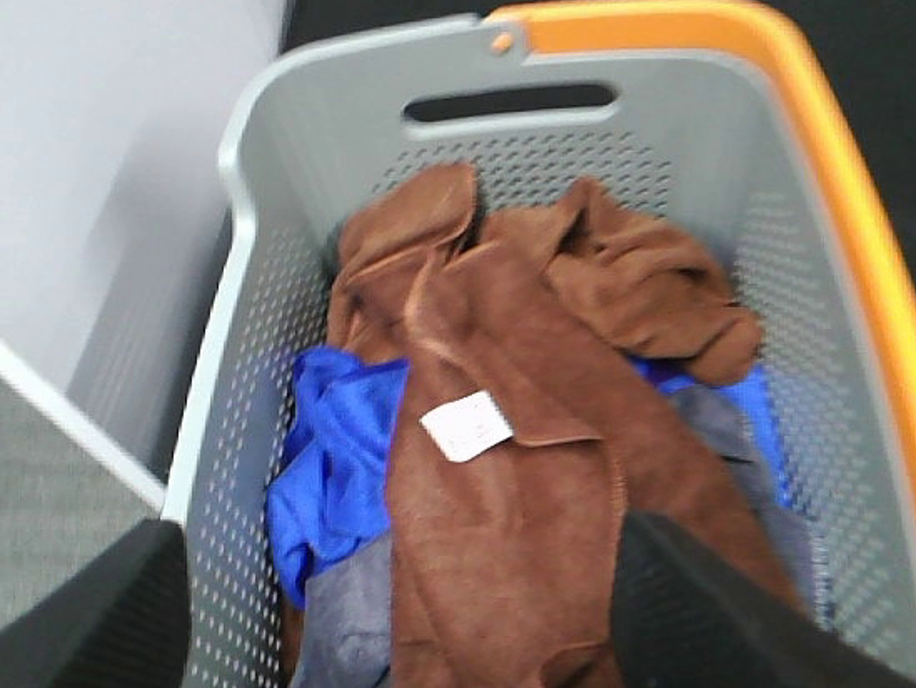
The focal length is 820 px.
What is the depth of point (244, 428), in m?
0.394
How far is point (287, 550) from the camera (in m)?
0.402
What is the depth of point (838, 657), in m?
0.081
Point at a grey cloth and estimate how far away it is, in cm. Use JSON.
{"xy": [342, 663], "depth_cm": 36.6}
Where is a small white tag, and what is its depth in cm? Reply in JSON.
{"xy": [464, 424], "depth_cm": 37.0}
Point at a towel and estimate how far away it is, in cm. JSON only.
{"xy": [516, 530], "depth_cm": 35.7}
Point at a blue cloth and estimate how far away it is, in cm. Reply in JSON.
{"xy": [334, 446], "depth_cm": 42.1}
